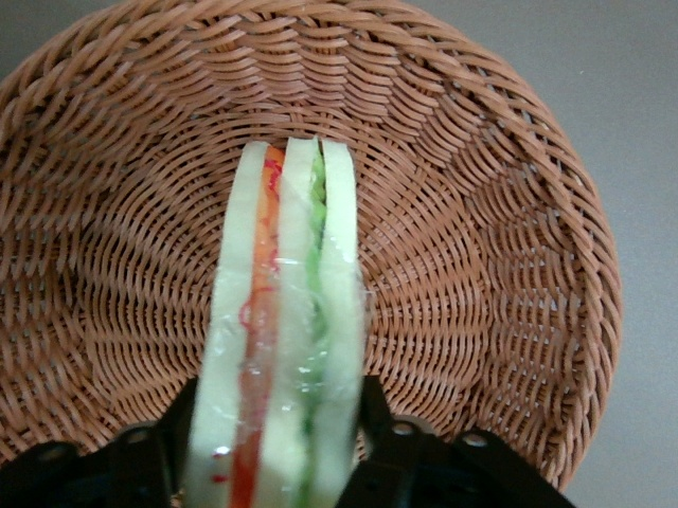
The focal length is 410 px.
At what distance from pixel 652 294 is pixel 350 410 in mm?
200

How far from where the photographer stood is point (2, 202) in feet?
0.550

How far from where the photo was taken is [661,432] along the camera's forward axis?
249 mm

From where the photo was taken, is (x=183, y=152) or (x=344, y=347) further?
(x=183, y=152)

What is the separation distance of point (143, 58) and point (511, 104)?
0.142 m

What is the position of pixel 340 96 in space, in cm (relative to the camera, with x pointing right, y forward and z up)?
(-0.1, 18.5, 7.3)

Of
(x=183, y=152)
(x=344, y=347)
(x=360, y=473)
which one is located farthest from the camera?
(x=183, y=152)

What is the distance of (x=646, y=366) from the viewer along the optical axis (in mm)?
241

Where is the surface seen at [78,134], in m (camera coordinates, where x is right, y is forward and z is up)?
(-0.110, 0.171, 0.052)

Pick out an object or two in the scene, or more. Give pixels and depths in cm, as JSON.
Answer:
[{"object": "sandwich", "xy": [287, 307], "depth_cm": 14.6}]

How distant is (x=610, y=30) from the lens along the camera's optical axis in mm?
206

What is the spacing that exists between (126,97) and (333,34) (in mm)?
89

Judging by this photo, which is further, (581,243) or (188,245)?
(188,245)

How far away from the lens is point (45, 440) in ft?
0.662

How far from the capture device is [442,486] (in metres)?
0.102

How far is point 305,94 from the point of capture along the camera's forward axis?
0.615 feet

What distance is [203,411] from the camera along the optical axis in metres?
0.130

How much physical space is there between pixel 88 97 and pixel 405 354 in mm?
185
